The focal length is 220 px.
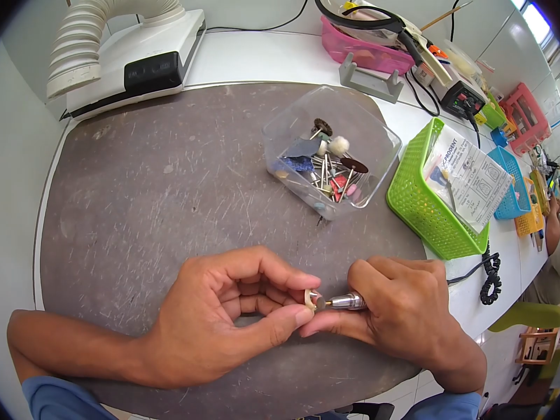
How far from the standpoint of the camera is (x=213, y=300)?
11.4cm

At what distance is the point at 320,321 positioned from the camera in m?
0.132

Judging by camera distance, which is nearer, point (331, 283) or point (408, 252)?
point (331, 283)

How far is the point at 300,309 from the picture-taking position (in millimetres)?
122

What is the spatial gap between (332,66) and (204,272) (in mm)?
356

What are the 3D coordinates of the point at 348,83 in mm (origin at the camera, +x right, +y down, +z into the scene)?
(101, -189, 268)

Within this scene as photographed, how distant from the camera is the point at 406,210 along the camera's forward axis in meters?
0.201

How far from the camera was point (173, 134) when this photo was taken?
0.213 metres

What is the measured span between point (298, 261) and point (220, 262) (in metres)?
0.086

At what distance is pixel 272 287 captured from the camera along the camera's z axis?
15.1cm

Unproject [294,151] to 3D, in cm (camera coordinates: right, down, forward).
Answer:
(1.5, -5.8, 20.9)

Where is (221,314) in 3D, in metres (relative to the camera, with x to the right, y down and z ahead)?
(-0.035, 0.063, 0.116)

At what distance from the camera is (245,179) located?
205 mm

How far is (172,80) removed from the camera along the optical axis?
19.4cm

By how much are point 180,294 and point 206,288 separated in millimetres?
17

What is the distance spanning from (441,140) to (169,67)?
320mm

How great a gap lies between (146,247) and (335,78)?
1.112 ft

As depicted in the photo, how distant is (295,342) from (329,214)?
12.3cm

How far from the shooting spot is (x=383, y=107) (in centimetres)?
28.4

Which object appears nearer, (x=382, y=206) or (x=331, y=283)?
(x=331, y=283)
